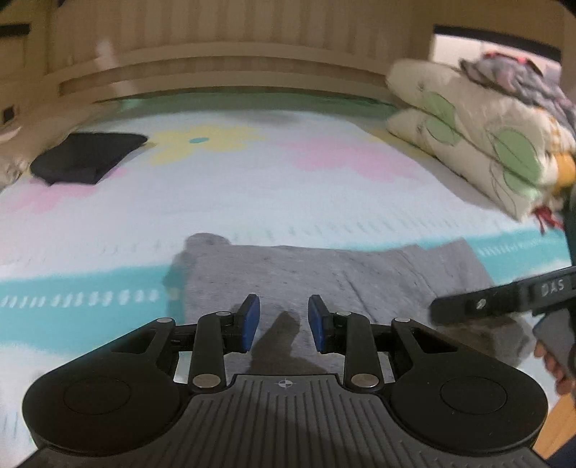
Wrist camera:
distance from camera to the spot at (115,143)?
about 489 millimeters
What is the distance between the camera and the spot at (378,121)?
about 937 millimeters
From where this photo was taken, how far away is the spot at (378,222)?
about 366 millimeters
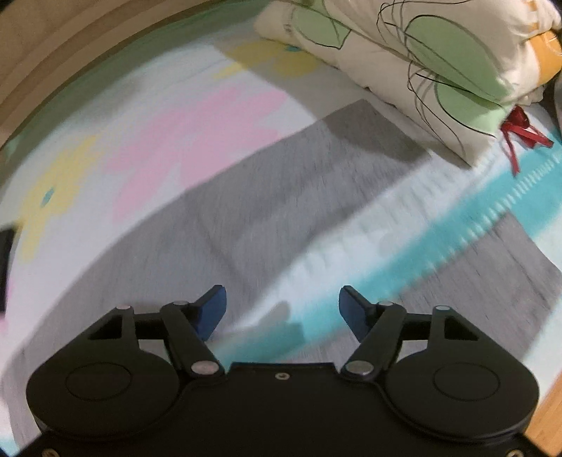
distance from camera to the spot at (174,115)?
about 317 millimeters
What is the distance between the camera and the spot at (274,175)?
about 255 millimeters
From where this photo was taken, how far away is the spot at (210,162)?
about 271 millimeters
